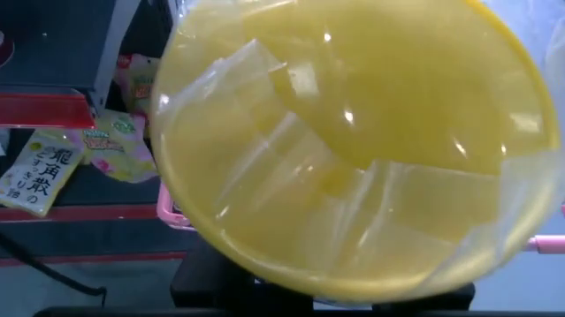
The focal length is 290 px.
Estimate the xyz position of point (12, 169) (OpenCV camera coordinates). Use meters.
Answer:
(-0.583, 0.025, 0.633)

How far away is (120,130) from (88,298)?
30.43 inches

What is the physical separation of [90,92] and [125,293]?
961 millimetres

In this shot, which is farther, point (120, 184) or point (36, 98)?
point (120, 184)

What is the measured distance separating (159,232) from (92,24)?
2.711ft

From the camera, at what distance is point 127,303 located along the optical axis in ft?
3.30

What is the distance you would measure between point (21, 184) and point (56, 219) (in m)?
0.10

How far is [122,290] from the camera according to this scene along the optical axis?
101.5 centimetres

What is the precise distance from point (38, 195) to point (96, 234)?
42.8 cm

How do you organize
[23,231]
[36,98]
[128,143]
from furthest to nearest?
[23,231]
[128,143]
[36,98]

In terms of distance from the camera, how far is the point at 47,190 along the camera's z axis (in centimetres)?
62.4

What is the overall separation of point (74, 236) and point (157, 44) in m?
0.76

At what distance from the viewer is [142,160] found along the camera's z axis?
61.3cm

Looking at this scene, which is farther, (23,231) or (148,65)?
(23,231)

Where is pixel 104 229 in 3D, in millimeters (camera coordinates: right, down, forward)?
(-608, 243, 999)

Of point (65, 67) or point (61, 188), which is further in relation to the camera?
point (61, 188)

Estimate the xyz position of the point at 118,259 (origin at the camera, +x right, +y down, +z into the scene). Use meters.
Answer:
(-0.556, 0.344, 0.993)

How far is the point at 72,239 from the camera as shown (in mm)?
974

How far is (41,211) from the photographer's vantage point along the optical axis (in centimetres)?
61.0

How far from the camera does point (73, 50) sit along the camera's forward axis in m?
0.31

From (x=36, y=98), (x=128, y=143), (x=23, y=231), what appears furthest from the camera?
(x=23, y=231)

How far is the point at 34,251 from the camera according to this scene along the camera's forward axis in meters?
0.95

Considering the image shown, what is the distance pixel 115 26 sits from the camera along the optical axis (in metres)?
0.35
